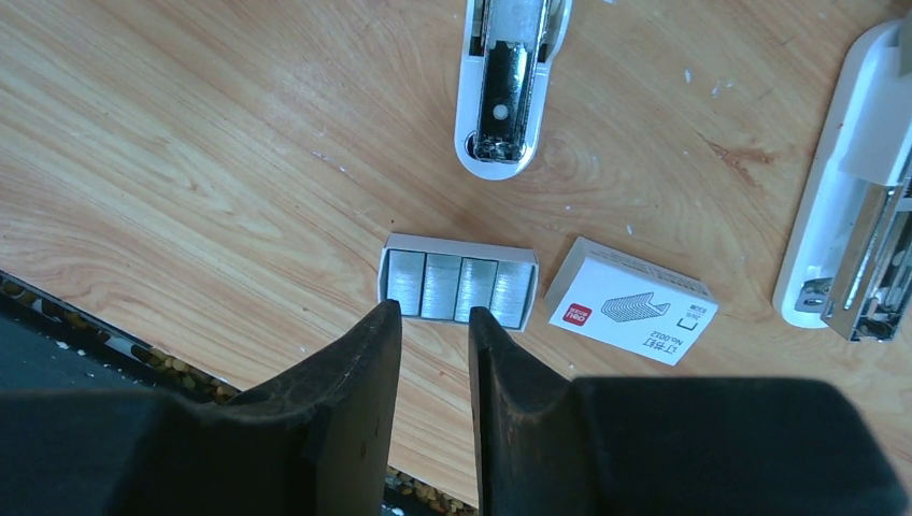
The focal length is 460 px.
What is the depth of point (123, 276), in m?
0.18
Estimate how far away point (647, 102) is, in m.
0.15
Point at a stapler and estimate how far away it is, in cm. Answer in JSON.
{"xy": [514, 27], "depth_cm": 12.5}
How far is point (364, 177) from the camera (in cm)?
16.4
